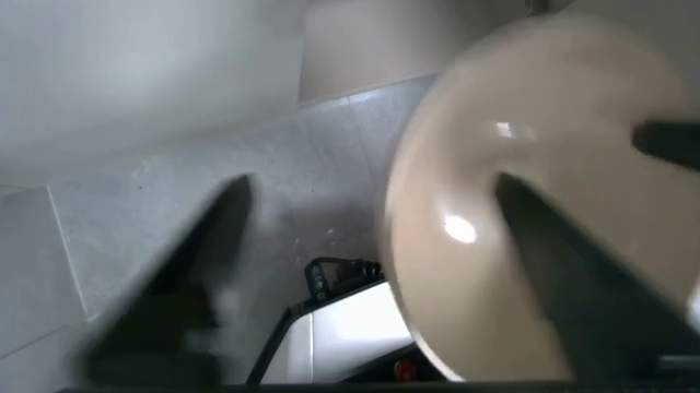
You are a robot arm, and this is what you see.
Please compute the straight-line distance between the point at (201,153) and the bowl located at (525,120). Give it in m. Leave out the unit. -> 0.596
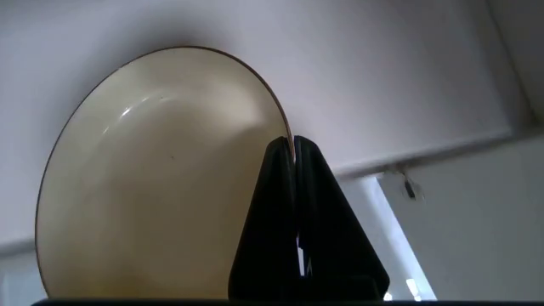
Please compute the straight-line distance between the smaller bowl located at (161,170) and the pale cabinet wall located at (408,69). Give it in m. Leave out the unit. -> 0.177
